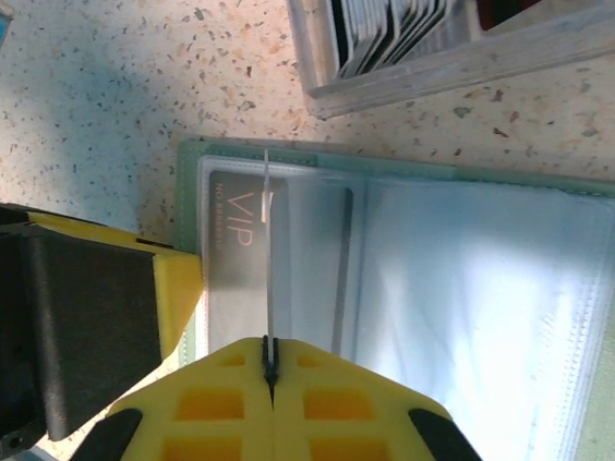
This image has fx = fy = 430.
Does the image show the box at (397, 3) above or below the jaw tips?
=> above
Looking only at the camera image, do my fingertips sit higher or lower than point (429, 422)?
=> higher
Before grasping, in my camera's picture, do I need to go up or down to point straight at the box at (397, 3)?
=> up
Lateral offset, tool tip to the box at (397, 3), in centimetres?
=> right: 2.1cm
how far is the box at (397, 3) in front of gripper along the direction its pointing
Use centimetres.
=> 1.3cm
